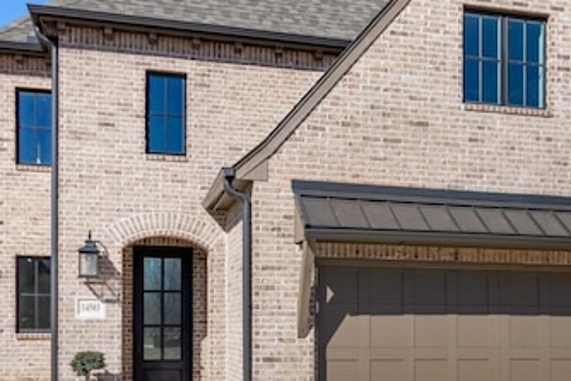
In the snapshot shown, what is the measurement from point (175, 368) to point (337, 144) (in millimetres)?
5459

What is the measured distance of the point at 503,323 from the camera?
1083 cm

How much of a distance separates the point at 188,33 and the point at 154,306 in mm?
4803

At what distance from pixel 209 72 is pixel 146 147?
1695 mm

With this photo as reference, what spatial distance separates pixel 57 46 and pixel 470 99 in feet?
22.1

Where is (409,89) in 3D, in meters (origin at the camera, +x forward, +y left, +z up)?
(10.74, -1.80, 1.47)

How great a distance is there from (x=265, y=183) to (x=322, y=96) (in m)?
1.47

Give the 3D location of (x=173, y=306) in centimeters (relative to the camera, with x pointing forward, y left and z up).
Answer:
(1344, 197, -206)

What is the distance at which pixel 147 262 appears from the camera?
13377 millimetres

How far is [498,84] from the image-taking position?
1120cm

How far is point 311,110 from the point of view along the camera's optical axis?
411 inches

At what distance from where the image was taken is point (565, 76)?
11.3m

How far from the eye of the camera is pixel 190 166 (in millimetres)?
12921

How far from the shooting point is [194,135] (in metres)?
13.0

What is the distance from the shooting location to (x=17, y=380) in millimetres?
13096

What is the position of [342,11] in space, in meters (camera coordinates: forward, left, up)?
(14.27, -1.10, 3.45)

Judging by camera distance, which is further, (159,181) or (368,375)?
(159,181)

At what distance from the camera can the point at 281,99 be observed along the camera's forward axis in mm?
13315

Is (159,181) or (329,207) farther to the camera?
(159,181)

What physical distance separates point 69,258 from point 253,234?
13.0 feet

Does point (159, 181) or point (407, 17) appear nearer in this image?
point (407, 17)
